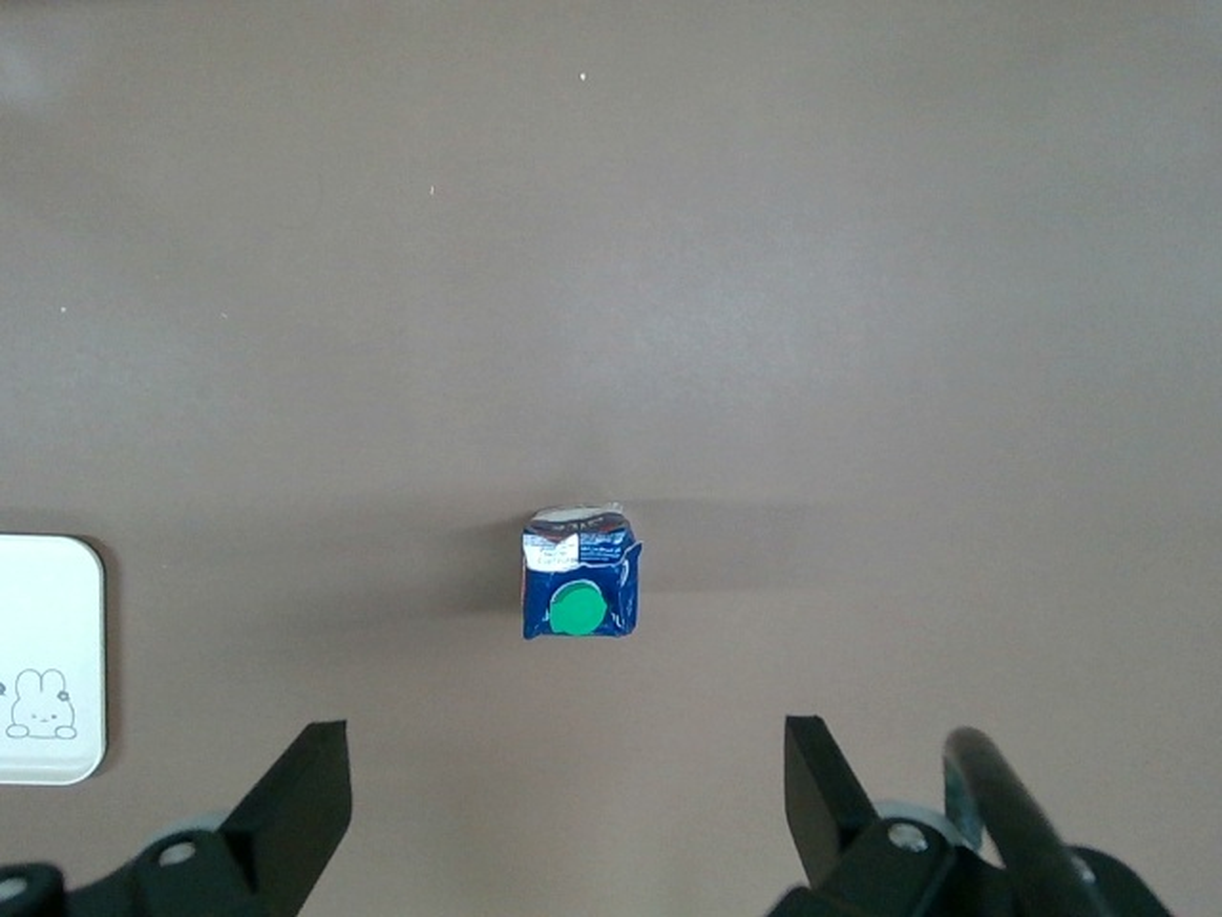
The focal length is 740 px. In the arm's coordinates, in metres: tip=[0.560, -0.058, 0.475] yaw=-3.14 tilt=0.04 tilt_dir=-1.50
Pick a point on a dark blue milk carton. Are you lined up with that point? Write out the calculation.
Dark blue milk carton: pixel (579, 549)
Spot straight below the gripper: (599, 489)
Error right in the picture: about -0.009 m
Error up in the picture: about -0.014 m
Picture right, in the arm's axes = (cos(yaw), sin(yaw)) = (cos(-3.14), sin(-3.14)) = (-1.000, -0.002)
Picture up, in the arm's axes = (-sin(yaw), cos(yaw)) = (0.002, -1.000)
Move = error right * picture right + error up * picture up = -0.009 * (-1.000, -0.002) + (-0.014) * (0.002, -1.000) = (0.009, 0.014) m
Goal = tip + move = (0.560, -0.058) + (0.009, 0.014) = (0.569, -0.044) m
Distance to move = sqrt(0.009^2 + 0.014^2) = 0.017 m
Lined up (within 0.02 m)? 0.017 < 0.02, so yes
